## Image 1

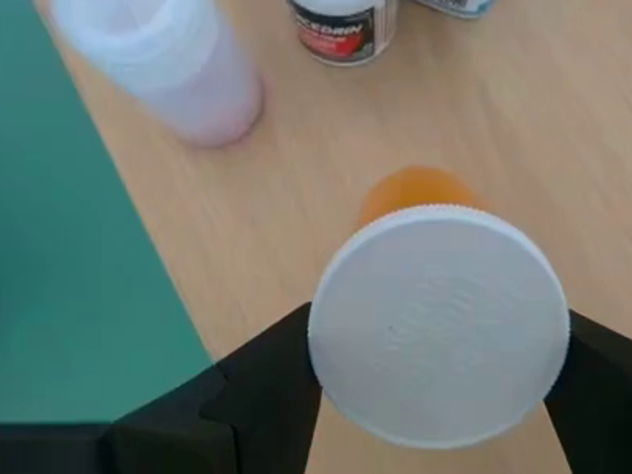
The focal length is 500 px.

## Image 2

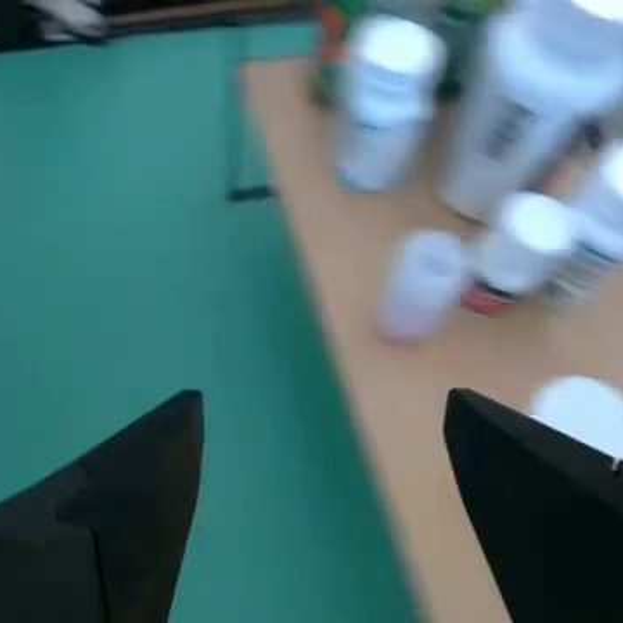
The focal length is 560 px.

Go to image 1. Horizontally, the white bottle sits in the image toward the left.
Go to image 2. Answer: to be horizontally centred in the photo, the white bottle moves left.
